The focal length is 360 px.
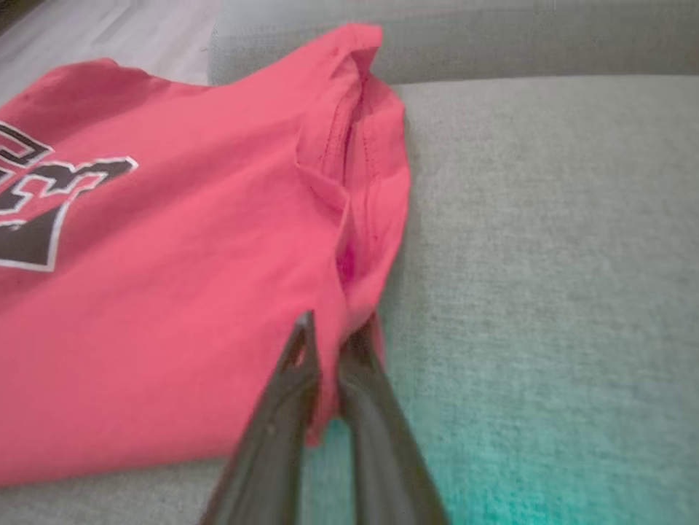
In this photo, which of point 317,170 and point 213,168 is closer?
point 317,170

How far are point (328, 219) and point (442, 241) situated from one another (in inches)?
1.63

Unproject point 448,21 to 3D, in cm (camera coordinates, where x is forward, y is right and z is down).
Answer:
(34.5, 8.9, -21.8)

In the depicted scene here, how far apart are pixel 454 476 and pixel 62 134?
0.941 feet

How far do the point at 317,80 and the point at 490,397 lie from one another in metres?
0.18

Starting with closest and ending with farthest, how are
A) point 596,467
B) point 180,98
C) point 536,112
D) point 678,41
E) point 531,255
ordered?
point 596,467, point 531,255, point 536,112, point 180,98, point 678,41

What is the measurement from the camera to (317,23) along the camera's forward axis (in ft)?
1.20

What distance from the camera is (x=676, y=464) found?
0.269 ft

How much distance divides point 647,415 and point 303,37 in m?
0.40

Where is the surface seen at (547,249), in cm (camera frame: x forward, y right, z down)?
(12.2, 6.4, -0.4)

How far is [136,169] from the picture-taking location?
161 mm

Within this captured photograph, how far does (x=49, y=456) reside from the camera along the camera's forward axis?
0.298 feet

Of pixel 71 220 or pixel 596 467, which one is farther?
pixel 71 220

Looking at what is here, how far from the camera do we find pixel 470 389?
96mm

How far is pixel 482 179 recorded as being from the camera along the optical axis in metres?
0.15

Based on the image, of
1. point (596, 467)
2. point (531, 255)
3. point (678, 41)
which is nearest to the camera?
point (596, 467)

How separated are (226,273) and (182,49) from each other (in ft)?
4.50

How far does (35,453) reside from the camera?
9.1 cm

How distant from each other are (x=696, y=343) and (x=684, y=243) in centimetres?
3.7

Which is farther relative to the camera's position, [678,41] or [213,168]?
[678,41]

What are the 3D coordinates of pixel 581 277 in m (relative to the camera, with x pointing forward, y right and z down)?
(0.114, 0.071, 0.005)

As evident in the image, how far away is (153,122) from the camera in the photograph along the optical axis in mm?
216

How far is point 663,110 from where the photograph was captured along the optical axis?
0.17 m
